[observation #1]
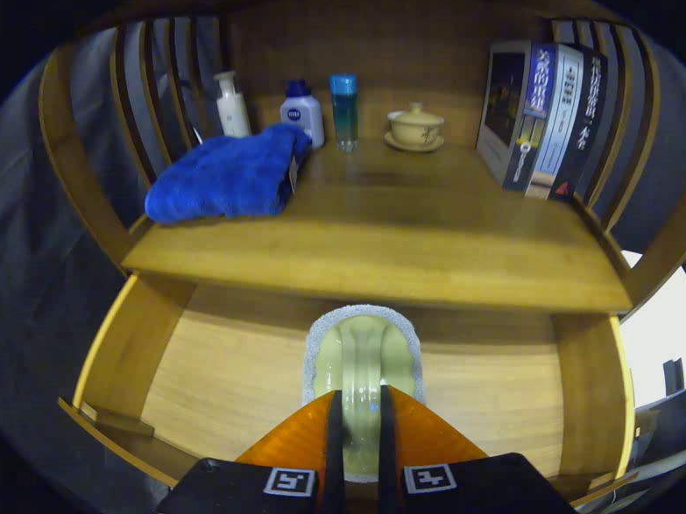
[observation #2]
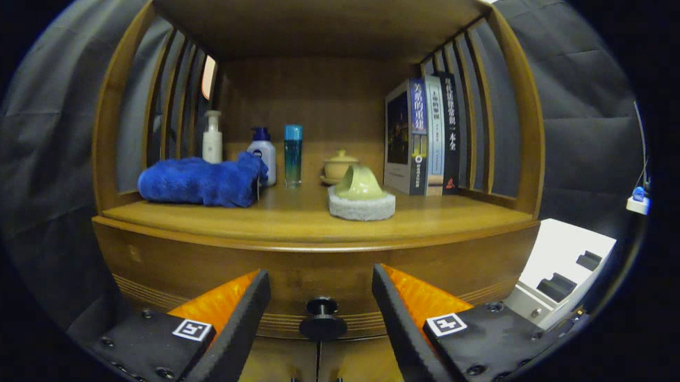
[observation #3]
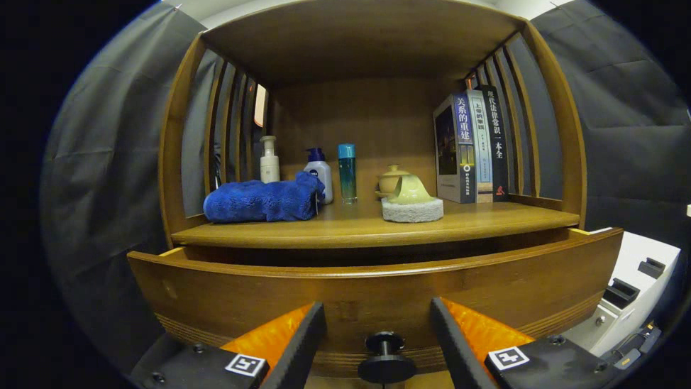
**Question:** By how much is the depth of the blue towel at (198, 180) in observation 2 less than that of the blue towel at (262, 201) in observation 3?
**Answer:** 69 millimetres

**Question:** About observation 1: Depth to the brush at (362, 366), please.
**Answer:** ~139 millimetres

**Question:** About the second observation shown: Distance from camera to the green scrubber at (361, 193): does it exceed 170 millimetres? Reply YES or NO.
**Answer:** YES

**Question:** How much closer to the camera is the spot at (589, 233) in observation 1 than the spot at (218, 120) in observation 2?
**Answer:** 200 millimetres

